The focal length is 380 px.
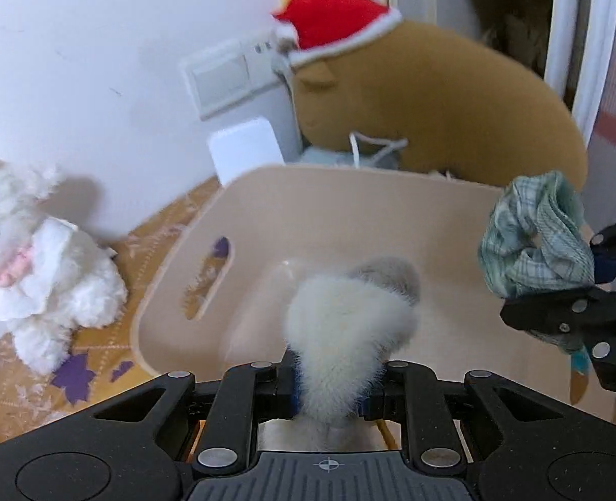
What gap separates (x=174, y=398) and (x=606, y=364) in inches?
5.10

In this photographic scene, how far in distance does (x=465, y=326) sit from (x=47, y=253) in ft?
1.302

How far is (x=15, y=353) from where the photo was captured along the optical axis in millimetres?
371

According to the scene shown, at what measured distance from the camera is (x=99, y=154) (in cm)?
40.8

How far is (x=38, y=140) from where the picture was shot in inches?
13.45

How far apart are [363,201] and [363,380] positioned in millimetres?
251

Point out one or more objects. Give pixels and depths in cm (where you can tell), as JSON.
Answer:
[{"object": "plaid scrunchie", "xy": [534, 239], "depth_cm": 15.0}, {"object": "white plush cat", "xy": [27, 259], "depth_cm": 29.6}, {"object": "red hat", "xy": [338, 18], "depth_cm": 40.7}, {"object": "beige plastic bin", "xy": [310, 198], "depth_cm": 34.2}, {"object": "fluffy white-and-grey scrunchie", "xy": [351, 325]}]

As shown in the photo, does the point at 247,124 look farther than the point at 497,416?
Yes

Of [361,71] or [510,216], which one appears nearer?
[510,216]

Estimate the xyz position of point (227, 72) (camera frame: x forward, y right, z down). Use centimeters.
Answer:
(46.9, -11.2, -24.1)

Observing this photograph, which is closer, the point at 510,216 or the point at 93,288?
the point at 510,216

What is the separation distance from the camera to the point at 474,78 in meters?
0.393

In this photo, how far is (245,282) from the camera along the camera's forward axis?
1.162ft

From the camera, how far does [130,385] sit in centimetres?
32.7

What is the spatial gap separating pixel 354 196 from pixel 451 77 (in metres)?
0.215

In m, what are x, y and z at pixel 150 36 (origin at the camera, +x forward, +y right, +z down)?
(0.375, -0.191, -0.256)

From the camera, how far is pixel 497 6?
0.746 m

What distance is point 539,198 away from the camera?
0.142 metres
